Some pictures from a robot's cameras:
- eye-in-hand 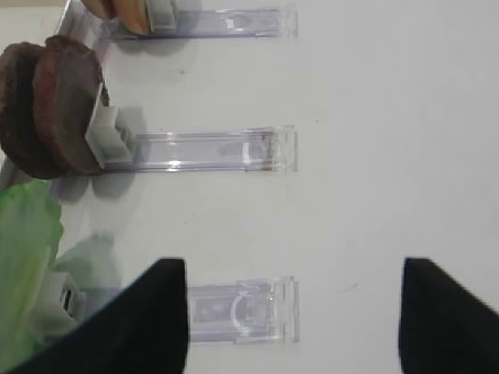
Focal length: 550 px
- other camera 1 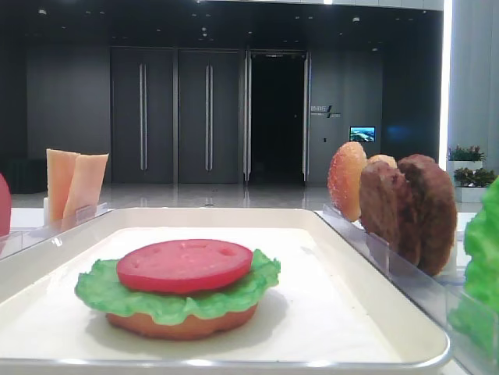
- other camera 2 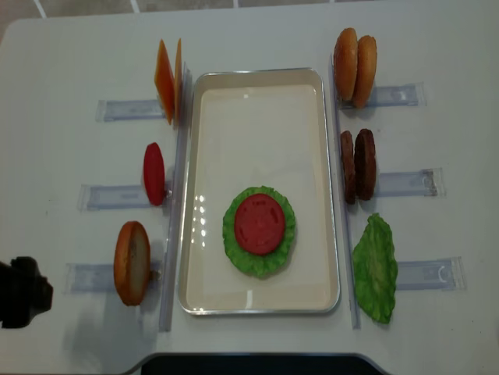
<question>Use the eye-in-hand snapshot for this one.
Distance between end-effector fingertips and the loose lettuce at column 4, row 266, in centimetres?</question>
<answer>17.5 cm</answer>
